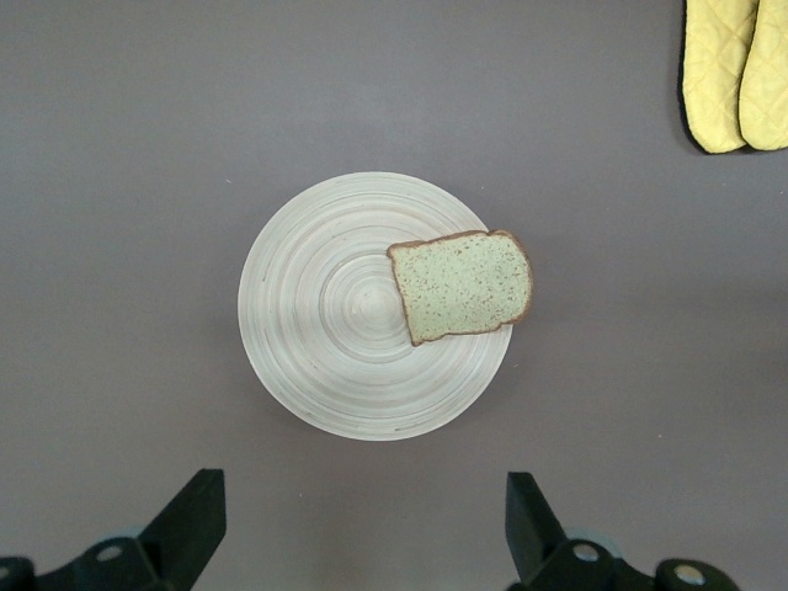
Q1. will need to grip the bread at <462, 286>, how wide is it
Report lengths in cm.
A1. 14.0

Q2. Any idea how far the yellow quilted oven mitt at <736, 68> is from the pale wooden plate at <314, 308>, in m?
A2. 0.518

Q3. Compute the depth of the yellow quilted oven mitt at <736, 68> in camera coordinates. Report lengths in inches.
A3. 19.6

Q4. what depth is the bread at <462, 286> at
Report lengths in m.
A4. 0.506

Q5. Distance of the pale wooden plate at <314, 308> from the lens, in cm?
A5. 54.1

